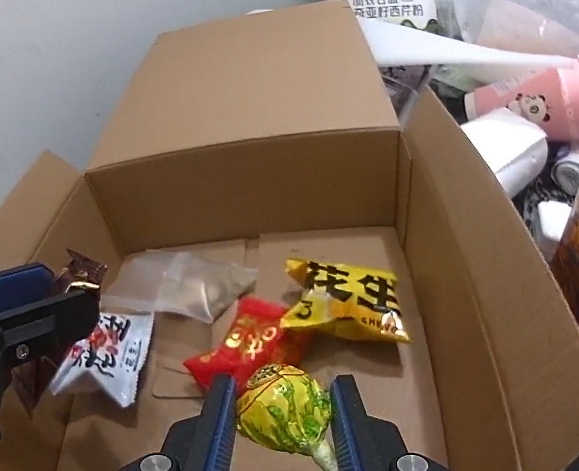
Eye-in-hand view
1. Guess how far the surface at (128,279) is from the lens. In centimetres, please. Tell me briefly.
25.6 cm or so.
2. Checking: how far is the surface at (128,279) from the surface at (179,239)? In centimetres, please. Answer in a sentence.
They're about 7.7 cm apart.
3. For this image, is the camera closer to the surface at (45,423) or not, when compared with the surface at (548,90)?
yes
4. The surface at (260,286) or the surface at (364,343): which one is nearer the camera? Tell me briefly.
The surface at (364,343), by the look of it.
5. whats closer to the camera the surface at (179,239) or the surface at (408,187)
Tell me briefly.
Closer: the surface at (408,187)
6. Estimate, in the real 3D scene, the distance from the surface at (45,423) to the surface at (364,343). In centimetres, please. Answer in a sentence.
That's roughly 20.3 cm.
